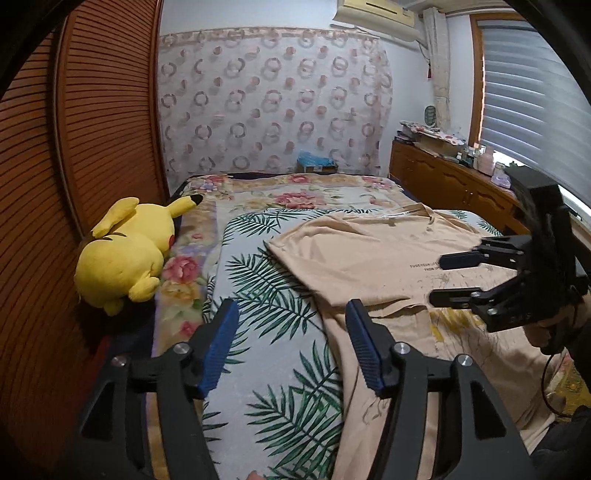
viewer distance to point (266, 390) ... 7 inches
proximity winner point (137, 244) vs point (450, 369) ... point (450, 369)
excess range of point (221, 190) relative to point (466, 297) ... 43 inches
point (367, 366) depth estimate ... 3 inches
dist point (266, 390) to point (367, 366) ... 5 inches
